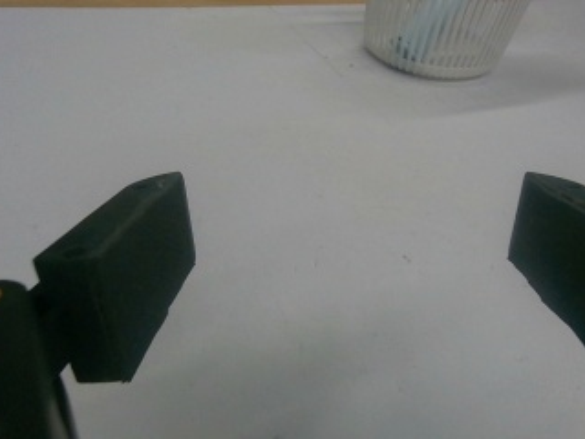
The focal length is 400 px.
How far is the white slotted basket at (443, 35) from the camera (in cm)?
32.8
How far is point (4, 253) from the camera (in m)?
0.157
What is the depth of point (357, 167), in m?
0.231
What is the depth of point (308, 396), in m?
0.136
